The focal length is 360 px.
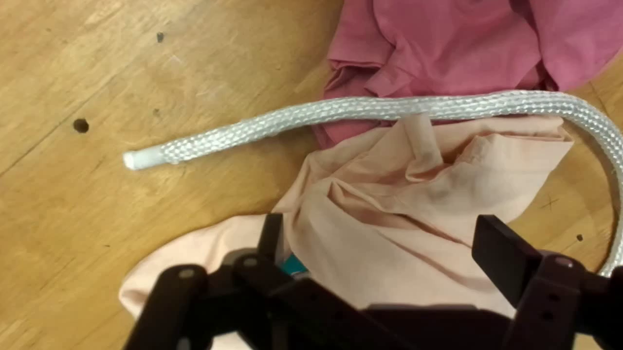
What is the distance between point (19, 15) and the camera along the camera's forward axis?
21.7cm

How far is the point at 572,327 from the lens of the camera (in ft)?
0.27

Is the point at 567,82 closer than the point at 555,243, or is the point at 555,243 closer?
the point at 567,82

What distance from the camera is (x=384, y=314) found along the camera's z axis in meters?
0.09

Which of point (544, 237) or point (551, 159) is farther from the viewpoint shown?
point (544, 237)

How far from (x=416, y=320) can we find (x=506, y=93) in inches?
6.27

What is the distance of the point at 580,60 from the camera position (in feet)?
0.67

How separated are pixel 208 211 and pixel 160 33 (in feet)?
0.40

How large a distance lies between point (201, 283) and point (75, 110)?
0.626ft

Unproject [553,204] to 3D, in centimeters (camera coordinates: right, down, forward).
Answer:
(18.4, 2.2, 27.3)

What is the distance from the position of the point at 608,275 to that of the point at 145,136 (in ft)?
1.19

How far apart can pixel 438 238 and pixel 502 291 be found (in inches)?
2.71

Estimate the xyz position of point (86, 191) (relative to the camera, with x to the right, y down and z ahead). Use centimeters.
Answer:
(-15.4, 1.0, 24.3)

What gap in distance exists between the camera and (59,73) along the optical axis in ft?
0.74

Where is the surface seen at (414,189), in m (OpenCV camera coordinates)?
(0.056, 0.007, 0.198)

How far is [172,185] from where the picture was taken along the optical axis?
24.7cm

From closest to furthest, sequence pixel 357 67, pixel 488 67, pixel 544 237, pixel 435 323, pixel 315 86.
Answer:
pixel 435 323, pixel 488 67, pixel 357 67, pixel 315 86, pixel 544 237

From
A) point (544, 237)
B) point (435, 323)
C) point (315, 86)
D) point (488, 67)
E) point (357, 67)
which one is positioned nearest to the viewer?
point (435, 323)

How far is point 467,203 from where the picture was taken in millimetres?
204

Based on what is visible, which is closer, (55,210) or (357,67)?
(357,67)

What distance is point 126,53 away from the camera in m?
0.23

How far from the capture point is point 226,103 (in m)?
0.24

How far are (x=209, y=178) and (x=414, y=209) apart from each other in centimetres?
13.9
